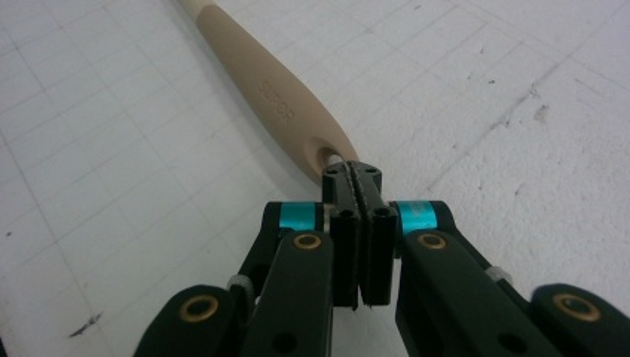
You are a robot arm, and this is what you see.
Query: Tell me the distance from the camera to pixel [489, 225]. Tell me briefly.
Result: Approximately 117mm.
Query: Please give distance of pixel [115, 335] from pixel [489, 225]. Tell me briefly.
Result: Just about 134mm.
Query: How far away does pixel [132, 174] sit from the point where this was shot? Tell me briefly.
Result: About 132mm.
